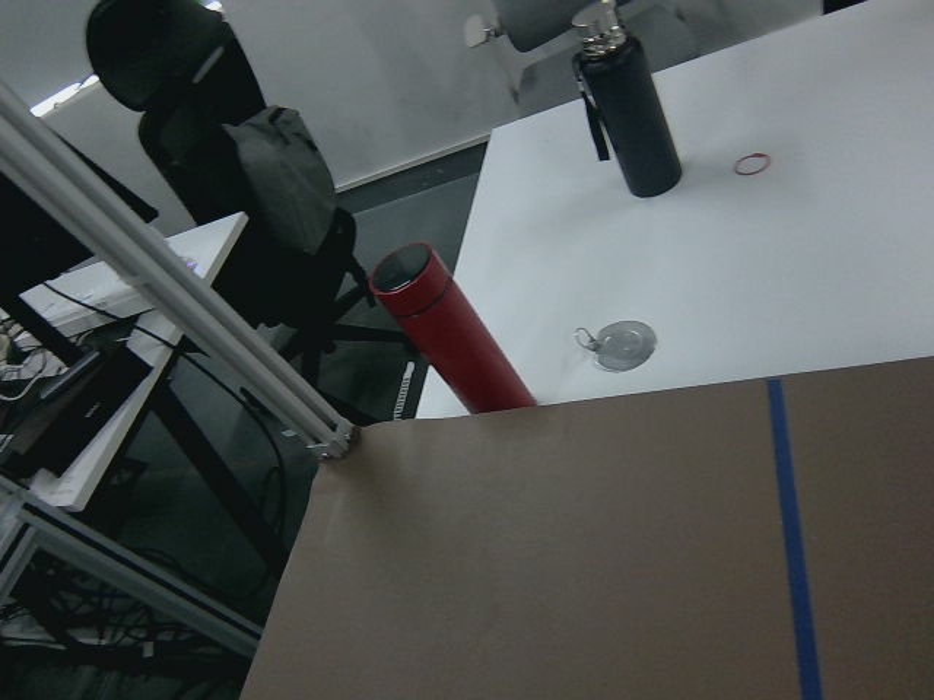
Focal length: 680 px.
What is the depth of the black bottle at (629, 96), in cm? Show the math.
Physical span ≈ 7.5 cm
Edge pixels: (589, 110), (654, 89)
Span in the image = sqrt((654 - 589)^2 + (110 - 89)^2) = 68 px
Distance = focal length * physical span / span in the image = 680 * 7.5 / 68 = 75.0 cm
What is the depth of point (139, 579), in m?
1.090
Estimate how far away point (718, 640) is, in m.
0.392
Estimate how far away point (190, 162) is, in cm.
146.5
